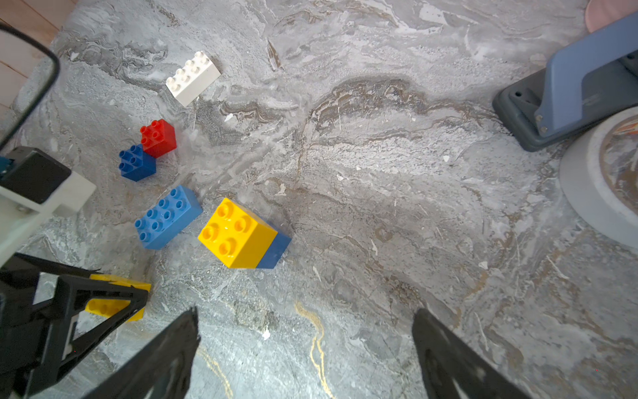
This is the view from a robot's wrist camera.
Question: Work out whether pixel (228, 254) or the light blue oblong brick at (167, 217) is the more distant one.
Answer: The light blue oblong brick at (167, 217)

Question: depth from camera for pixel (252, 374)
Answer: 192 mm

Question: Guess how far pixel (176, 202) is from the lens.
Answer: 233 mm

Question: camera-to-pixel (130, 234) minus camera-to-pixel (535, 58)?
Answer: 56 mm

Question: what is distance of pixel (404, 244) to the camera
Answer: 192 mm

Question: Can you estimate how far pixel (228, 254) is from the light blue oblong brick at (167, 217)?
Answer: 136 mm

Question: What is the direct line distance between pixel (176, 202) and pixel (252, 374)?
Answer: 168 mm

